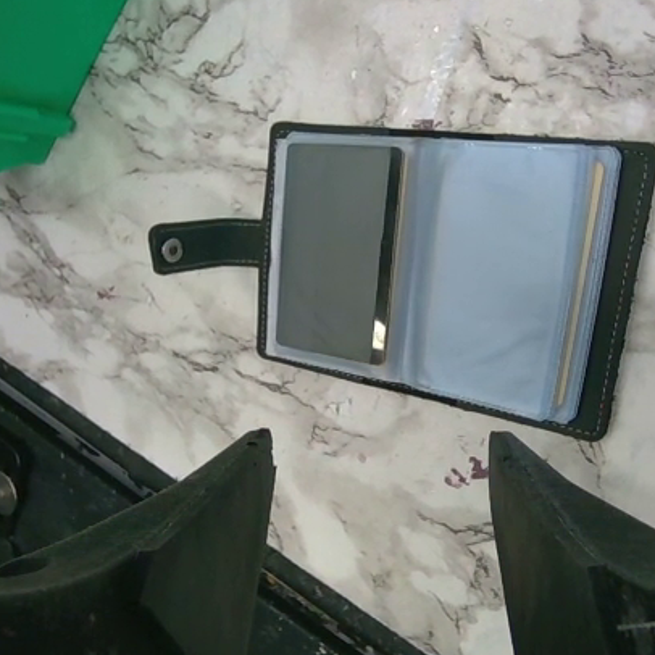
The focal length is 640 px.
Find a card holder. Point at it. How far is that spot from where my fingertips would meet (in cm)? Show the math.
Where the fingertips would meet: at (378, 447), depth ≈ 14.9 cm
Card holder: at (454, 270), depth ≈ 23.6 cm
Ahead = object depth - fingertip depth = 23.6 - 14.9 = 8.7 cm
Right of the fingertips ≈ 2.5 cm
Down from the fingertips ≈ -5.4 cm
Total distance = √(ahead² + right² + down²) = √(8.7² + 2.5² + (-5.4)²) = 10.5 cm
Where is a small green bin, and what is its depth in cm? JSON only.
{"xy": [5, 44], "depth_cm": 27.4}
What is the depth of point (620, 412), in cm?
22.8
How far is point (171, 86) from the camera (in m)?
0.295
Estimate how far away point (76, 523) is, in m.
0.383
